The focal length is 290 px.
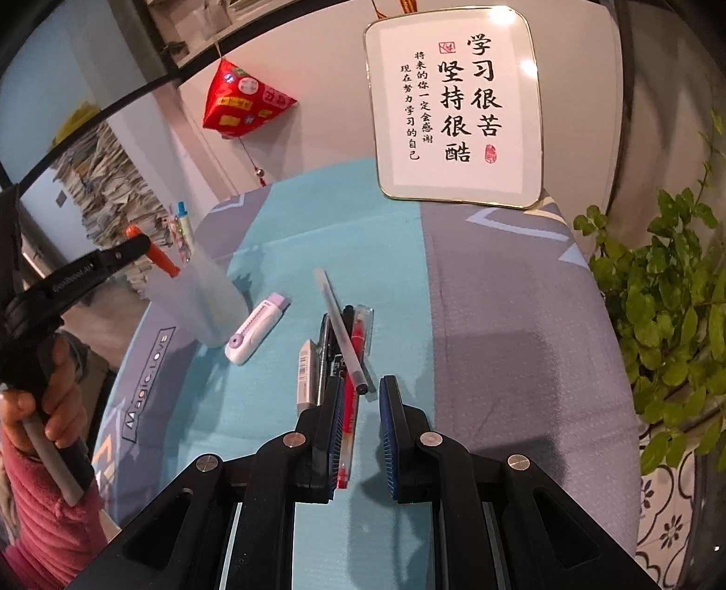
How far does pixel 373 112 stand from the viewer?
11.60 inches

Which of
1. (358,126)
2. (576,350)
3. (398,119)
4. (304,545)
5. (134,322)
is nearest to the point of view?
(304,545)

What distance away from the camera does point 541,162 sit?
0.232m

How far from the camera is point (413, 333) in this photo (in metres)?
0.218

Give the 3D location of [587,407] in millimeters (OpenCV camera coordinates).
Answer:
(151, 72, 138)

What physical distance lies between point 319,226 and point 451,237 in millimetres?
163

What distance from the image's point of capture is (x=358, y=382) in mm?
191

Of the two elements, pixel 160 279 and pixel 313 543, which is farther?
pixel 160 279

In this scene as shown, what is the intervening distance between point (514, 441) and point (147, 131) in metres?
0.941

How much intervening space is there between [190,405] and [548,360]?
316 millimetres

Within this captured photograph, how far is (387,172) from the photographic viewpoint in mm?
325

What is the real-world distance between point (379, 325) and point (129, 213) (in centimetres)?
127.4

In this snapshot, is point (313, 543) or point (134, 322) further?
point (134, 322)

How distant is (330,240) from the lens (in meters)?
0.324

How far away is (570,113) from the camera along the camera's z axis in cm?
42.8

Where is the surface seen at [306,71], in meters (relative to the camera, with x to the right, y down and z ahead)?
(-0.119, -0.483, 0.474)

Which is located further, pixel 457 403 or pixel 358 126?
pixel 358 126

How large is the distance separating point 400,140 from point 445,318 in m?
0.214

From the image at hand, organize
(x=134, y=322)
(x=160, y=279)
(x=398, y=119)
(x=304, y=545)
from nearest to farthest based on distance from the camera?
(x=304, y=545), (x=160, y=279), (x=398, y=119), (x=134, y=322)

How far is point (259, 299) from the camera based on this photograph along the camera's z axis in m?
0.297

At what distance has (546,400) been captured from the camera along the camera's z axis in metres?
0.153

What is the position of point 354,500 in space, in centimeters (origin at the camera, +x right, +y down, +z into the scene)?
(-0.5, 13.0, 14.9)

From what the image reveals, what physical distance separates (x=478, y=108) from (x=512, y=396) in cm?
27.4
